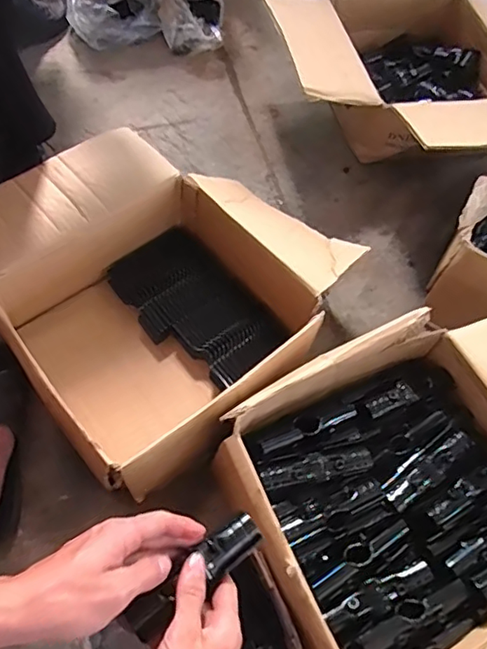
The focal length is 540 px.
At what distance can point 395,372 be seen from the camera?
0.734m

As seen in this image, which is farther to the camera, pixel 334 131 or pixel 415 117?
pixel 334 131

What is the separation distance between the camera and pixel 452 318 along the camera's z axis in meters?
0.792

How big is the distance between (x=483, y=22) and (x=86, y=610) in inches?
43.93

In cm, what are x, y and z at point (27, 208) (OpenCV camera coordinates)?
(-28.2, -15.1, 69.3)

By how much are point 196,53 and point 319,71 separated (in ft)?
1.172

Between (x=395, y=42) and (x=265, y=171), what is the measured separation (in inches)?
15.86

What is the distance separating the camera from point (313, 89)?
32.33 inches

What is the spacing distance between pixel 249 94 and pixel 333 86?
260 mm

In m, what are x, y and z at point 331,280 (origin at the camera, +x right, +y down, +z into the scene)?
(0.114, -0.058, 0.712)

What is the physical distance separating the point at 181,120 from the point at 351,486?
713 millimetres

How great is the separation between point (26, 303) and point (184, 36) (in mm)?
692

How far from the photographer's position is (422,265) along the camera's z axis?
2.959 ft

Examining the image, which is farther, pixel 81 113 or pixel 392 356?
pixel 81 113

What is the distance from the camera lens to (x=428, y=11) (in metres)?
1.040

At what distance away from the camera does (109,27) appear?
40.51 inches

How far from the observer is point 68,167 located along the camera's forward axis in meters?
0.739

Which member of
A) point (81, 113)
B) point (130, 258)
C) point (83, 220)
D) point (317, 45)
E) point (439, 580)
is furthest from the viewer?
point (81, 113)

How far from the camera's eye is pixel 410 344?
696 millimetres

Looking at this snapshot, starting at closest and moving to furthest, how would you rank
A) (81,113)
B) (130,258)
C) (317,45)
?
(130,258) < (317,45) < (81,113)

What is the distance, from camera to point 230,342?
755 millimetres

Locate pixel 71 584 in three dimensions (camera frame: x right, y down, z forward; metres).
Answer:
(-0.116, 0.174, 0.372)

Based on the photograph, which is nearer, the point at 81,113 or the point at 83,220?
the point at 83,220
